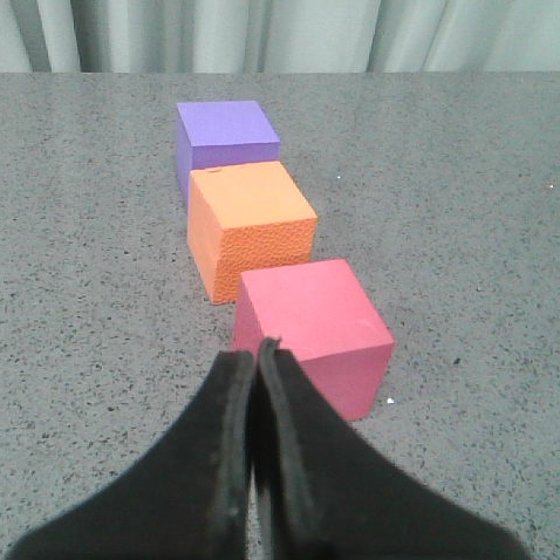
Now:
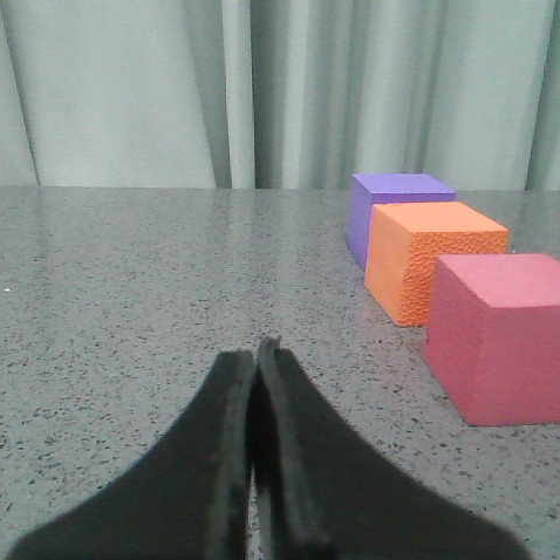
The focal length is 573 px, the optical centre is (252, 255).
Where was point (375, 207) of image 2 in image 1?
[192, 177]
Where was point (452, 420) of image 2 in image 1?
hidden
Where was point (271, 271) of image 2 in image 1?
[89, 225]
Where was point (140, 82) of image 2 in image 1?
out of view
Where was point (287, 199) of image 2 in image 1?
[115, 93]
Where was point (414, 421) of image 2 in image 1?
hidden
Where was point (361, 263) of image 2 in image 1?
[187, 207]
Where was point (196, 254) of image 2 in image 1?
[3, 200]
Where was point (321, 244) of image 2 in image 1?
[148, 173]
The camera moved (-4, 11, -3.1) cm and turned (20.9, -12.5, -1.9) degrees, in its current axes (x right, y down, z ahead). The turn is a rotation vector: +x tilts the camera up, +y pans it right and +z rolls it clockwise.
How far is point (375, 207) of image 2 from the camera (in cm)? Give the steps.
Match in image 1: (192, 177)
Lens distortion: small
Without the rotation = (192, 177) rotated by (-20.9, 12.5, 1.9) degrees = (318, 390)
Parallax in y = 390 - 207 = 183 px
Pixels from centre = 390 - 255 = 135 px
Depth = (focal length · move down - pixels from centre · move ahead) / parallax = (573 · 11 - 135 · (-3.1)) / 183 = (6303 - (-418.5)) / 183 = 6721.5 / 183 = 36.7 cm
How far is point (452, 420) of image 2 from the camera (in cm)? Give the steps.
Match in image 1: hidden, so can't triangulate
Estimated depth ≈ 25.9 cm
